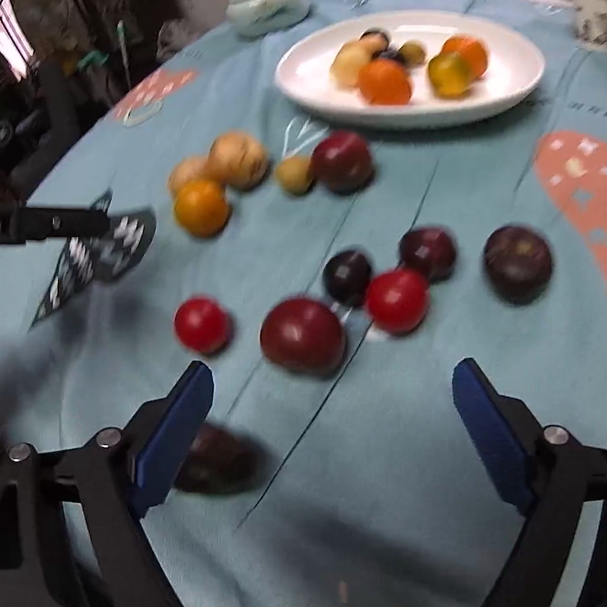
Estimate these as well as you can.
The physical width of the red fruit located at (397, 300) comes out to 3.0 centimeters.
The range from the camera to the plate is 26.8 centimeters.
